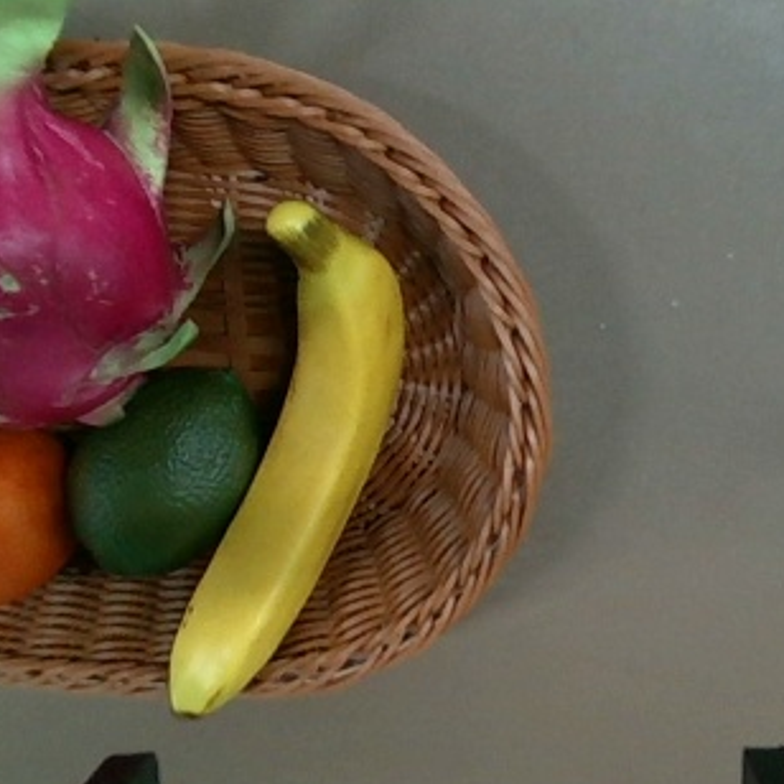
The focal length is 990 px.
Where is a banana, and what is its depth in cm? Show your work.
Location: (253, 589)
Edges: (248, 683), (348, 233)
Size in the image = √((348 − 248)² + (683 − 233)²) = 461 px
Actual size ≈ 17.1 cm
Distance from the camera = focal length × actual size ÷ size in the image = 990 × 17.1 ÷ 461 = 36.7 cm
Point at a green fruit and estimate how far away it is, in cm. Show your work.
Location: (164, 474)
Edges: (85, 544), (251, 402)
Size in the image = √((251 − 85)² + (544 − 402)²) = 218 px
Actual size ≈ 8.0 cm
Distance from the camera = focal length × actual size ÷ size in the image = 990 × 8.0 ÷ 218 = 36.3 cm
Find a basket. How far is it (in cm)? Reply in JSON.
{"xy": [266, 131], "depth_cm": 34.3}
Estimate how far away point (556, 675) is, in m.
0.460
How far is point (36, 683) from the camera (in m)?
0.390
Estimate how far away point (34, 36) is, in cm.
26.7
